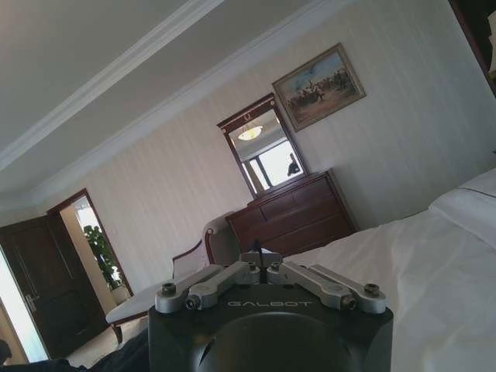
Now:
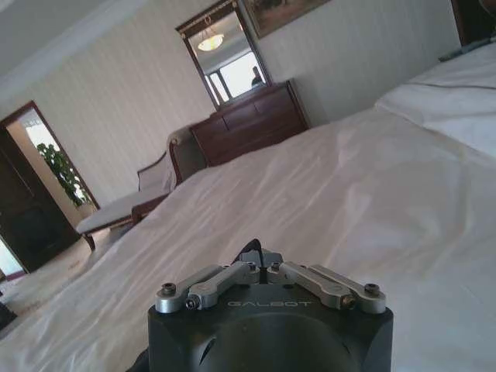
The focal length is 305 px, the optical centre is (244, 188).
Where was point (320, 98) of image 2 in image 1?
[361, 187]
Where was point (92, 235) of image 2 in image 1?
[121, 325]
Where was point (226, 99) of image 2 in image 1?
[264, 187]
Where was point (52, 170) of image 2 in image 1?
[93, 251]
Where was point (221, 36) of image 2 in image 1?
[259, 127]
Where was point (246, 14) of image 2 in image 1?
[284, 110]
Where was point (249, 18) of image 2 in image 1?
[287, 113]
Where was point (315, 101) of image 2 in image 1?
[355, 191]
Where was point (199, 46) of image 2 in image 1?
[239, 137]
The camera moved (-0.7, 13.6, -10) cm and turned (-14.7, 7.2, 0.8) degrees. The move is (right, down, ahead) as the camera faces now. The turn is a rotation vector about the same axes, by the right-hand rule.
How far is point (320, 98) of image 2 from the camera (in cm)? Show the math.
Match in image 1: (361, 187)
Lens distortion: small
Corrected for the turn = (361, 187) rotated by (14.7, -7.2, -0.8) degrees = (321, 107)
Disparity in y = 107 - 98 = 9 px, too small to triangulate
Depth by eye ≈ 332.7 cm
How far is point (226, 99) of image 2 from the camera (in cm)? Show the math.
Match in image 1: (264, 187)
Lens distortion: small
Corrected for the turn = (264, 187) rotated by (14.7, -7.2, -0.8) degrees = (225, 107)
Disparity in y = 107 - 99 = 8 px, too small to triangulate
Depth by eye ≈ 351.2 cm
